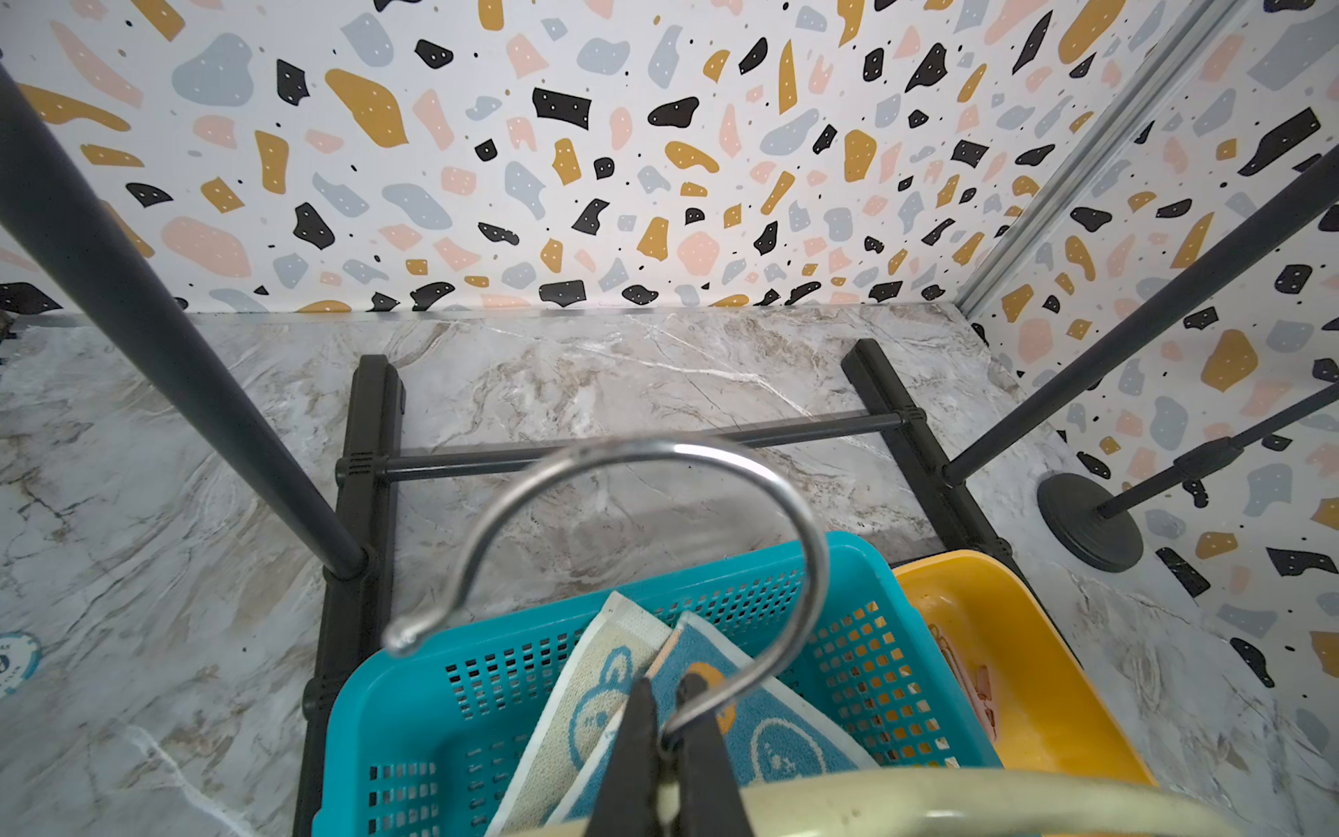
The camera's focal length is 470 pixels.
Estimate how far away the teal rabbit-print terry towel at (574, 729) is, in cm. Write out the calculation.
True span ≈ 3.4 cm
Edge pixels: (544, 709), (596, 743)
Span in the image = √((596 − 544)² + (743 − 709)²) = 62 px
Distance = focal length × true span / span in the image = 470 × 3.4 / 62 = 25.8 cm
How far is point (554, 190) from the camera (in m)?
0.467
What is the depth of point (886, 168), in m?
0.544
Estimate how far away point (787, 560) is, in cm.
32.3
